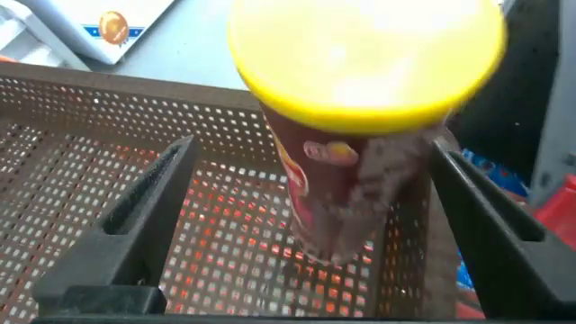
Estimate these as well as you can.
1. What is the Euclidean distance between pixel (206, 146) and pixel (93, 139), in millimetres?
The distance is about 151 mm.
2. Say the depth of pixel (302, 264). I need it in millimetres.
Looks like 258 mm.
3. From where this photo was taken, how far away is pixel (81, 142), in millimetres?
It's about 342 mm away.
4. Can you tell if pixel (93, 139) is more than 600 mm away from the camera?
No
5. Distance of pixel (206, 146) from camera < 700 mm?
Yes
